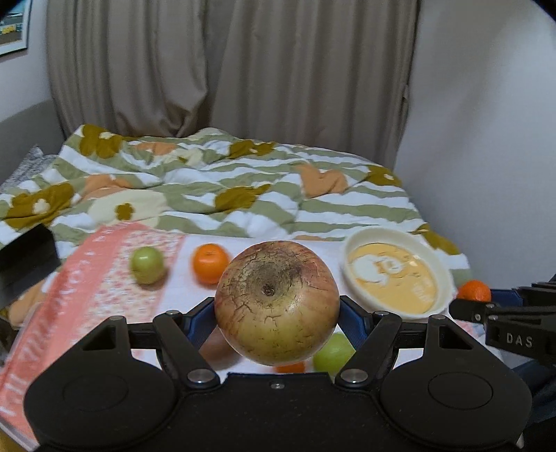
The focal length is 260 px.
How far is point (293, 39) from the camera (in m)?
1.046
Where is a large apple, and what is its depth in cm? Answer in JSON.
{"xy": [277, 301], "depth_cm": 11.8}
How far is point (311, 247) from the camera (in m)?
0.440
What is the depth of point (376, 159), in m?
1.471
